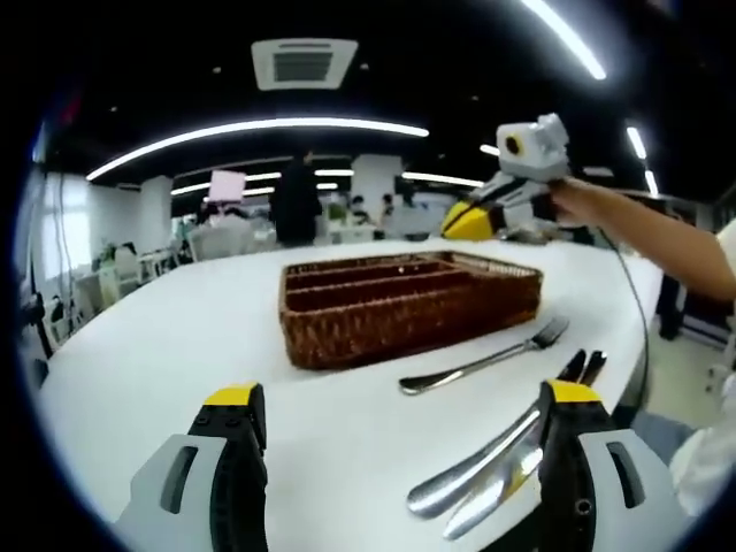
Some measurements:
<question>How far are the spot at [240, 198] and the spot at [441, 468] from each other, in inches? Number only.</question>
<answer>117.6</answer>
<question>How far does the camera sit from the spot at [240, 198], in inches? Number only.</question>
<answer>90.0</answer>
<question>From this vantage point, how far off is the spot at [384, 251], in inches? Number only.</question>
<answer>34.5</answer>
